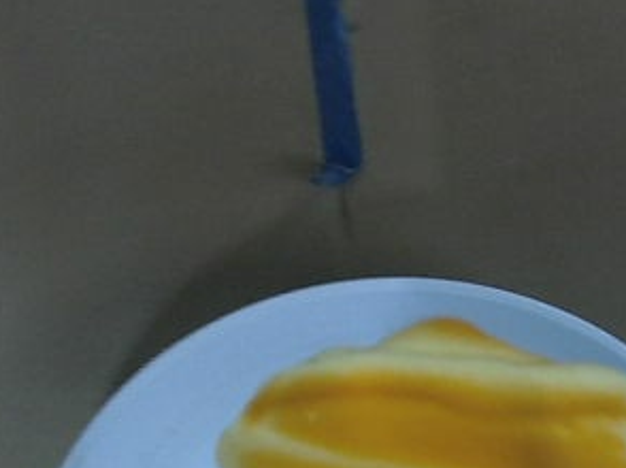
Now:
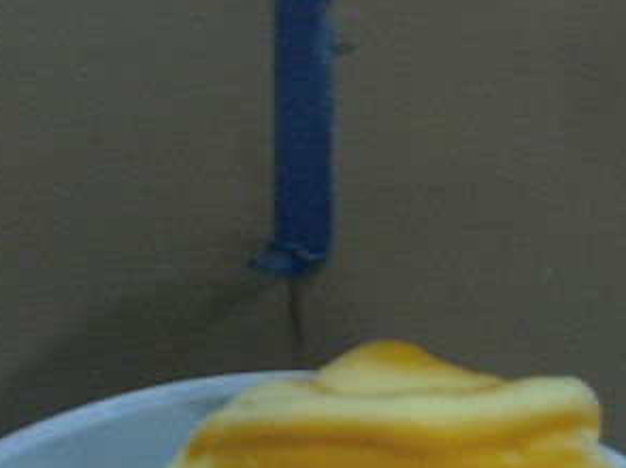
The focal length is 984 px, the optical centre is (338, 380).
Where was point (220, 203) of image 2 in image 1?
[285, 142]
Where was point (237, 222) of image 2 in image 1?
[298, 154]
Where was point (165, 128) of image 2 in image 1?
[242, 97]
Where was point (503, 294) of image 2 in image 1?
[480, 179]
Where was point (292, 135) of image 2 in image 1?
[327, 91]
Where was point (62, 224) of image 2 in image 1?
[183, 170]
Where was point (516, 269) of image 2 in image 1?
[486, 161]
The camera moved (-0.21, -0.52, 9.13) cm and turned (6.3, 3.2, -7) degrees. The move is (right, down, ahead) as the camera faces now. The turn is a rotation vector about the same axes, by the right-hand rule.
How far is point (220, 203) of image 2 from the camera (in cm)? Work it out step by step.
Match in image 1: (285, 142)
Lens distortion: small
With the camera's turn undone = (285, 142) rotated by (-6.3, -3.2, 7) degrees = (254, 245)
Disparity in y = 245 − 203 = 42 px
Pixels from centre = 245 − 380 = -135 px
Depth = (focal length × move down − pixels from centre × move ahead) / disparity = (984 × (-0.52) − (-135) × 9.13) / 42 = (-511.68 − (-1232.55)) / 42 = 720.87 / 42 = 17.2 cm
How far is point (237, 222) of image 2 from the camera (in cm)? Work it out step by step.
Match in image 1: (298, 154)
Lens distortion: small
With the camera's turn undone = (298, 154) rotated by (-6.3, -3.2, 7) degrees = (265, 258)
Disparity in y = 258 − 222 = 36 px
Pixels from centre = 258 − 380 = -122 px
Depth = (focal length × move down − pixels from centre × move ahead) / disparity = (984 × (-0.52) − (-122) × 9.13) / 36 = (-511.68 − (-1113.86)) / 36 = 602.18 / 36 = 16.7 cm
